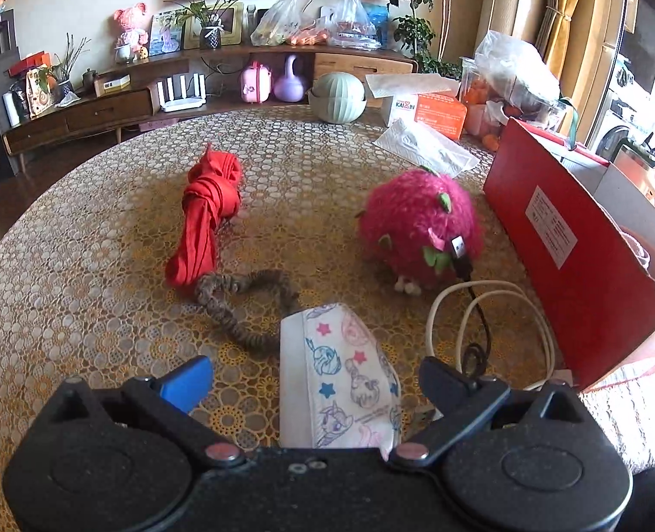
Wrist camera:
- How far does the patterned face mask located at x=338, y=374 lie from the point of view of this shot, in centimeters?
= 17.0
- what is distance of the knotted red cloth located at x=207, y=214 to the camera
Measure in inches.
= 9.2
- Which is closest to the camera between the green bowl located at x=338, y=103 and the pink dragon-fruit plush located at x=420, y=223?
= pink dragon-fruit plush
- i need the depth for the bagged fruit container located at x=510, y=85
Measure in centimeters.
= 38.1
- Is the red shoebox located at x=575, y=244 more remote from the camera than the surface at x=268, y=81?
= No.
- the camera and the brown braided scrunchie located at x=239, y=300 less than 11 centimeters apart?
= No.
